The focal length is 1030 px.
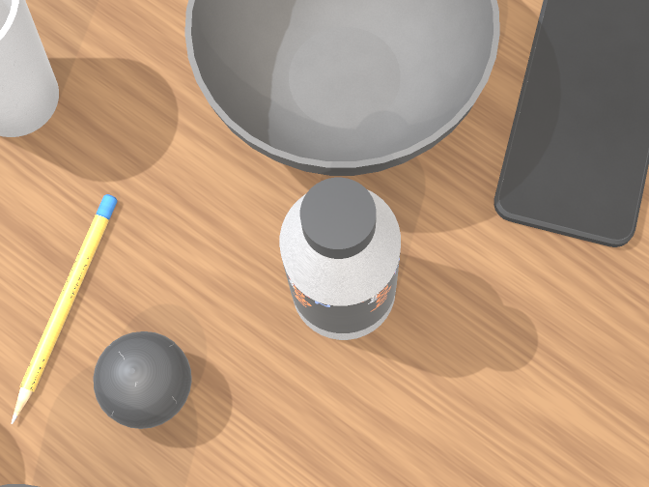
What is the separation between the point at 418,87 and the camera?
54.0cm

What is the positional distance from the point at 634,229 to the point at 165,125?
248 mm

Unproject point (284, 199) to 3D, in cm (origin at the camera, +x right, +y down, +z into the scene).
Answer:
(-2.1, -2.3, 53.0)

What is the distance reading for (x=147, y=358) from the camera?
0.464m

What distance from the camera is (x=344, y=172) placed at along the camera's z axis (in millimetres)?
477

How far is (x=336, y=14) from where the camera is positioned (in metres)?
0.555

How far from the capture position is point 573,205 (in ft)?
1.689

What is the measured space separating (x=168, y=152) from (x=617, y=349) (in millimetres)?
249

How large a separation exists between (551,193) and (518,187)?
0.056 feet

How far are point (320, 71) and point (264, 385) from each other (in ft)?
0.554

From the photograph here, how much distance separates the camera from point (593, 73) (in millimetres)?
536

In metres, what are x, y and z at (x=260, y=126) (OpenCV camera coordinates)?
(-0.032, -0.059, 0.522)

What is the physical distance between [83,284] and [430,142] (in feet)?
0.620

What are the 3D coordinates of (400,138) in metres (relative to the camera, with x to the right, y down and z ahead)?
(0.039, -0.053, 0.524)

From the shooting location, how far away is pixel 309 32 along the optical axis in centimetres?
55.4

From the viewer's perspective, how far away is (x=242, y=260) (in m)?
0.521

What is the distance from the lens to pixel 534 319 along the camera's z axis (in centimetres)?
50.7

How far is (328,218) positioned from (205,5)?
0.164 meters
